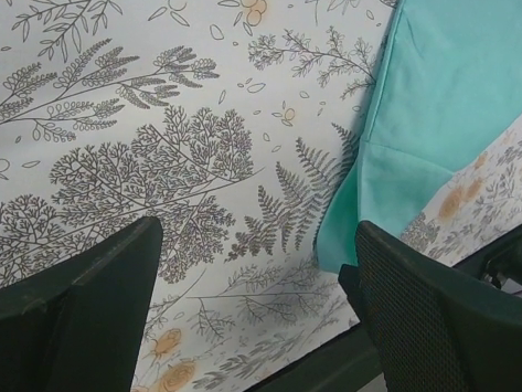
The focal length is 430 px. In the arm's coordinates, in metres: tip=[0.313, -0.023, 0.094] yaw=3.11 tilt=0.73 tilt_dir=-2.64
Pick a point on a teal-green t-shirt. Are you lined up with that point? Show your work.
Teal-green t-shirt: pixel (491, 2)
Spot straight below the gripper: (152, 144)
Gap right in the image ≈ 0.251 m
Gap up in the image ≈ 0.044 m
Image right, in the arm's axes = (cos(yaw), sin(yaw)) = (cos(3.11), sin(3.11)) = (-1.000, 0.032)
Image up, in the arm's axes = (-sin(yaw), cos(yaw)) = (-0.032, -1.000)
Move = gap right × image right + gap up × image up = 0.251 × (-1.000, 0.032) + 0.044 × (-0.032, -1.000) = (-0.252, -0.036) m
Target = tip + move = (0.313, -0.023) + (-0.252, -0.036) = (0.061, -0.059) m
Distance to move = √((-0.252)² + (-0.036)²) = 0.255 m
Lined up (within 0.02 m)? 0.255 ≥ 0.02, so no
